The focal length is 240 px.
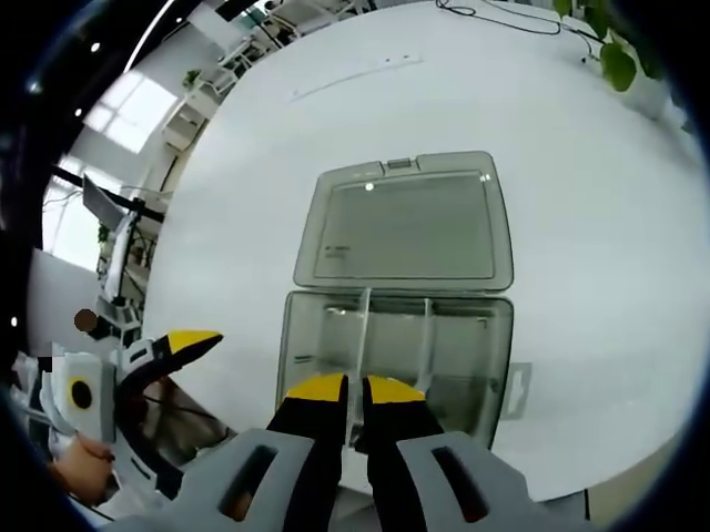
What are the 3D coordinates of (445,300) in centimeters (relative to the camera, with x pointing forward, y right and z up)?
(14.1, 5.7, -1.9)

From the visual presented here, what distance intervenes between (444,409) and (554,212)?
0.610 ft

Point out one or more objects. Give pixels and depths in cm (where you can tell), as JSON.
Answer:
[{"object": "long clear divider", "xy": [363, 331]}, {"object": "box", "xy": [305, 343], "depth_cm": 18.9}]

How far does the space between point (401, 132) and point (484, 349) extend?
0.761ft

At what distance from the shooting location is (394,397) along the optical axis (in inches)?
3.40

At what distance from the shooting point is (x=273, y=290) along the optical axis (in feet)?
0.805

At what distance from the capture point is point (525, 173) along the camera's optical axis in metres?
0.160

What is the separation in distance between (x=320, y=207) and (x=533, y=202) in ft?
0.632

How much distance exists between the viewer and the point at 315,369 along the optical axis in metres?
0.199

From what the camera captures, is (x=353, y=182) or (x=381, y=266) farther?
(x=353, y=182)

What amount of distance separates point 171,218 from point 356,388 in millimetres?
636

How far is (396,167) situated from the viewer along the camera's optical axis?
186mm

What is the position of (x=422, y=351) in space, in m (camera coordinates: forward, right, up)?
(0.167, 0.050, -0.062)

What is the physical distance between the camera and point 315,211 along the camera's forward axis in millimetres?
207

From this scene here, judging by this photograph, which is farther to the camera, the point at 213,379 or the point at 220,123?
the point at 220,123

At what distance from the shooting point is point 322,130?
0.936ft

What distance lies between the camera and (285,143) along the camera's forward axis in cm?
31.4

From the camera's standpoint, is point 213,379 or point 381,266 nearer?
point 381,266
